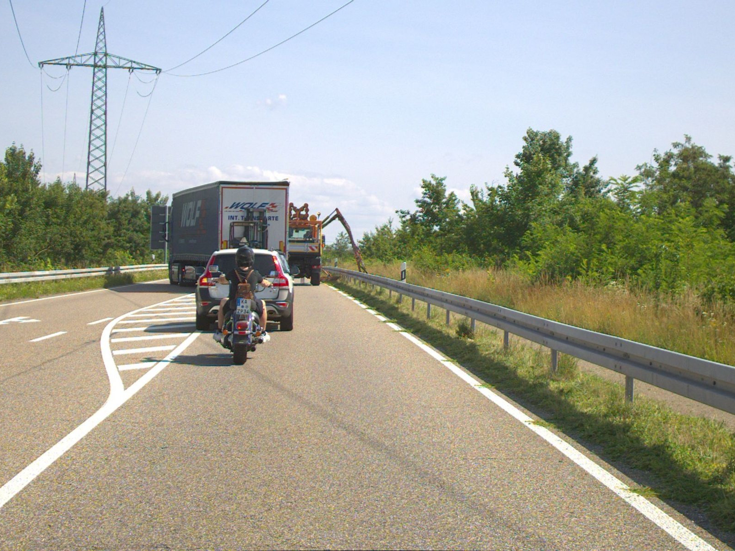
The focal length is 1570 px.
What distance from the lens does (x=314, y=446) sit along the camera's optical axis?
1211 cm

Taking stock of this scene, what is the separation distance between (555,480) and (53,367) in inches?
426

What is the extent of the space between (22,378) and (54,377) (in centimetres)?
37

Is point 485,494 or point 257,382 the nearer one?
point 485,494

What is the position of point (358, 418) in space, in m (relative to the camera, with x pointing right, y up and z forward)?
(-0.08, -1.29, 14.23)

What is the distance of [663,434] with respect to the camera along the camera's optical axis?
12.6 m

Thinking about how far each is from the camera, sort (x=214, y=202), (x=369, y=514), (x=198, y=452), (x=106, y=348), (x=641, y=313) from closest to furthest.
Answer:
1. (x=369, y=514)
2. (x=198, y=452)
3. (x=106, y=348)
4. (x=641, y=313)
5. (x=214, y=202)

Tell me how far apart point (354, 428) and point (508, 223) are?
2536 inches

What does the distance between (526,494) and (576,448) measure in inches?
93.7

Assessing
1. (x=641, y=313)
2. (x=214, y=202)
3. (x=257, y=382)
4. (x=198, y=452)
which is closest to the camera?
(x=198, y=452)

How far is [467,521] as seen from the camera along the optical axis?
8792 millimetres

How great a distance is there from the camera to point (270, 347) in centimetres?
2433

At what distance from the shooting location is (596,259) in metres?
42.8

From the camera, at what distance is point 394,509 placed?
918cm

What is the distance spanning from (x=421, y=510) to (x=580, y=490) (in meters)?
1.35

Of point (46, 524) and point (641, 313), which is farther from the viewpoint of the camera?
point (641, 313)

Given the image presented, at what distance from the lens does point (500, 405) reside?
15642mm

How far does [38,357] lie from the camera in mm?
21547

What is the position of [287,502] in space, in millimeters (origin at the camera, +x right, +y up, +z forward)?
(-484, -1362, 9516)

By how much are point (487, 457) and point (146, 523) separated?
3.64 meters

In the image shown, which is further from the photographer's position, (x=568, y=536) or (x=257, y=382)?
(x=257, y=382)

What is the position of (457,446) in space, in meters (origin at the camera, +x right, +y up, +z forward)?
(0.70, -1.32, 12.26)

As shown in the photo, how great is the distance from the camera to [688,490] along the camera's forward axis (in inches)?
390
